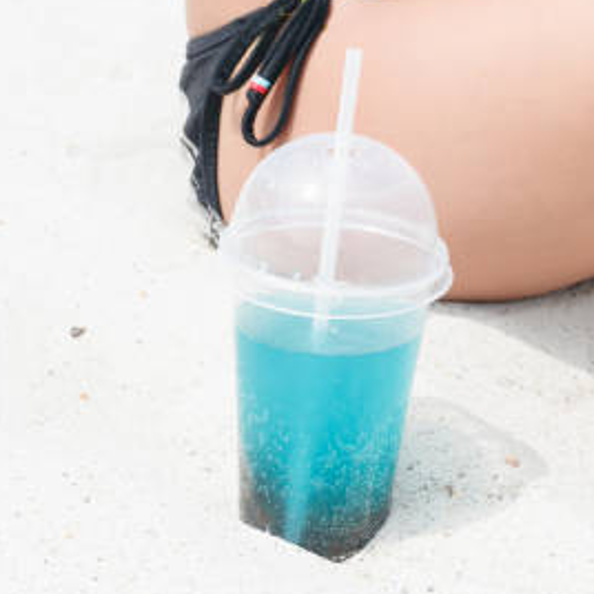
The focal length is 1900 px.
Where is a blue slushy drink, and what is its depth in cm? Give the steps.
Pixel: (326, 335)
Opposite edges: (313, 548), (344, 145)
Apparent size = √((344 − 313)² + (548 − 145)²) = 404 px
Real size ≈ 18.9 cm
Depth = focal length × real size / apparent size = 1900 × 18.9 / 404 = 88.9 cm
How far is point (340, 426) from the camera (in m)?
0.88
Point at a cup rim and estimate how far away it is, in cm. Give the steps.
Pixel: (344, 291)
Opposite edges: (238, 287), (448, 289)
Apparent size = √((448 − 238)² + (289 − 287)²) = 210 px
Real size ≈ 9.6 cm
Depth = focal length × real size / apparent size = 1900 × 9.6 / 210 = 86.9 cm
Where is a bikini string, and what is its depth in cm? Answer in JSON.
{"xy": [275, 49], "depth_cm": 108.0}
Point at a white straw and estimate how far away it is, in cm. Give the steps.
Pixel: (338, 182)
Opposite edges: (320, 333), (355, 49)
Apparent size = √((355 − 320)² + (333 − 49)²) = 286 px
Real size ≈ 12.7 cm
Depth = focal length × real size / apparent size = 1900 × 12.7 / 286 = 84.4 cm
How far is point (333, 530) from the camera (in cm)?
90.4
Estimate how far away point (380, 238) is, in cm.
90.6
